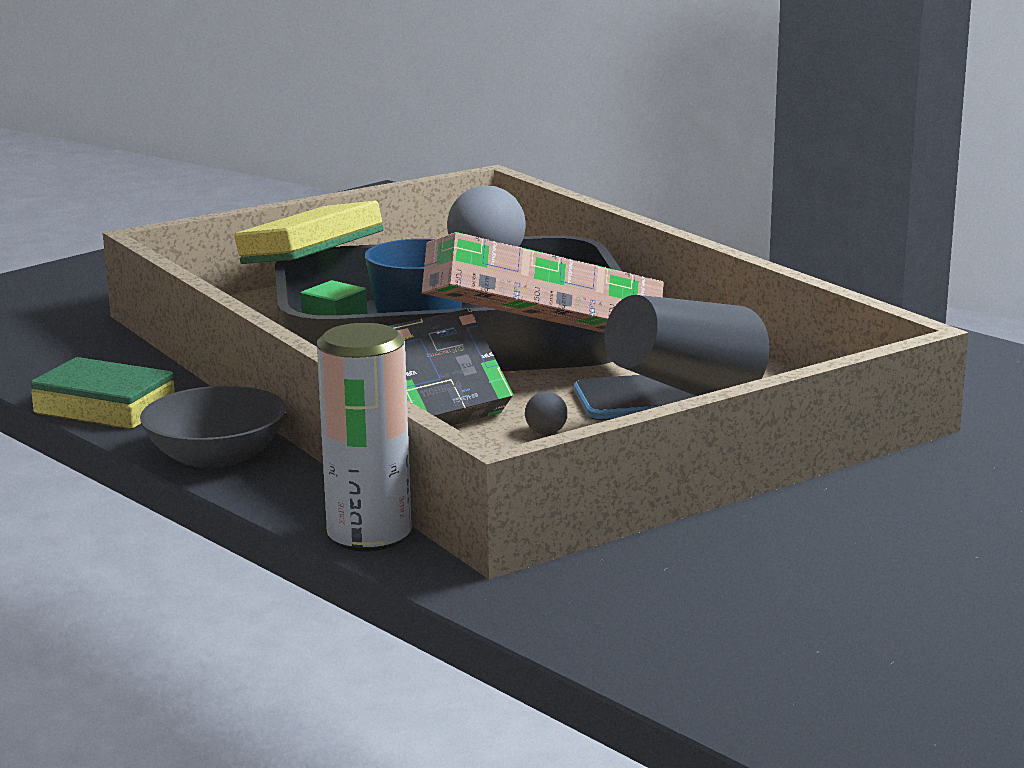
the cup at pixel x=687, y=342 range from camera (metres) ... 1.22
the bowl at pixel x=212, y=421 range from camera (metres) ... 1.27
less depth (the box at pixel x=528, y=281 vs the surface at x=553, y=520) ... surface at x=553, y=520
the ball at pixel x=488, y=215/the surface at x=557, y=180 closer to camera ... ball at pixel x=488, y=215
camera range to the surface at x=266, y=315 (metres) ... 1.52
